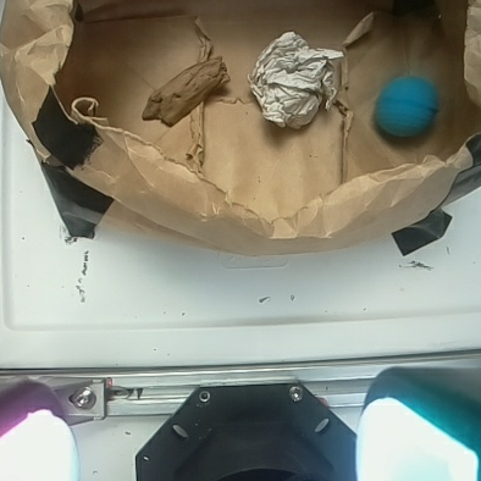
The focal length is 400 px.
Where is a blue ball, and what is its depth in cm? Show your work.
Location: (408, 103)
Endpoints: (376, 106), (437, 106)
Apparent size = 437 - 376 = 61 px
True size ~ 3.7 cm
Depth = focal length * true size / apparent size = 400 * 3.7 / 61 = 24.3 cm
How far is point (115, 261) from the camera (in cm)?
28.6
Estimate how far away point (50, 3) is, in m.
0.188
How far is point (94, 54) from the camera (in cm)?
29.5
